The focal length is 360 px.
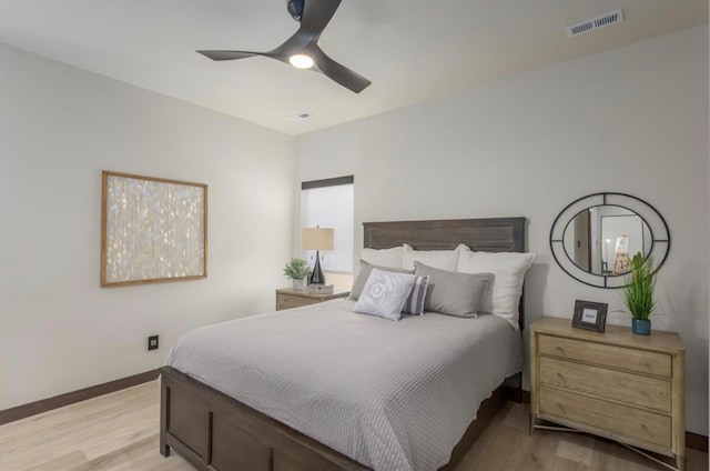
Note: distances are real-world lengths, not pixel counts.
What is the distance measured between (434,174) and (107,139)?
2861 millimetres

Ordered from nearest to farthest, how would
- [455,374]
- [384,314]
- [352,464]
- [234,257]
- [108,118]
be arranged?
1. [352,464]
2. [455,374]
3. [384,314]
4. [108,118]
5. [234,257]

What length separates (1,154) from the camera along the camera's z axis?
2494mm

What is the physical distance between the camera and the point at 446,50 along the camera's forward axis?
8.36ft

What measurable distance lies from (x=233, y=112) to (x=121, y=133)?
1.12 metres

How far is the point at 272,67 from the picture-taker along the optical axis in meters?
2.80

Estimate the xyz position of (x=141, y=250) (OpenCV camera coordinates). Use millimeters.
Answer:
(-1897, 133, 3199)

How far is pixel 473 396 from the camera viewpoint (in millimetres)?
1862

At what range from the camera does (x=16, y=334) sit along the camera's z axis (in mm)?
2562

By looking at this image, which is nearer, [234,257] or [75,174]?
[75,174]

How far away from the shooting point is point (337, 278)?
4254 mm

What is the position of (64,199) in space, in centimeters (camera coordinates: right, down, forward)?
(-224, -28, 278)

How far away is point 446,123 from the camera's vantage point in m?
3.35

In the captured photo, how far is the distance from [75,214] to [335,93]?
236 centimetres

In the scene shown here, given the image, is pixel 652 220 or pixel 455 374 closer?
pixel 455 374

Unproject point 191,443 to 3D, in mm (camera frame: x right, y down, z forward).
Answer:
(-880, 1118, 1937)

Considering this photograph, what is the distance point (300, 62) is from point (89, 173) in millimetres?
2034

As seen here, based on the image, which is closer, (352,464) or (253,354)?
(352,464)

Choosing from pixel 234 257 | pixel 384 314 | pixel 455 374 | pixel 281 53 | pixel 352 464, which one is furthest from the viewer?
pixel 234 257

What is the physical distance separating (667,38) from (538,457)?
9.16 ft

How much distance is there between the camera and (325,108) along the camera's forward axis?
3.65 metres

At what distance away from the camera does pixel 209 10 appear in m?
2.13

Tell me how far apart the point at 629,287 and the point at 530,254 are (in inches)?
24.4
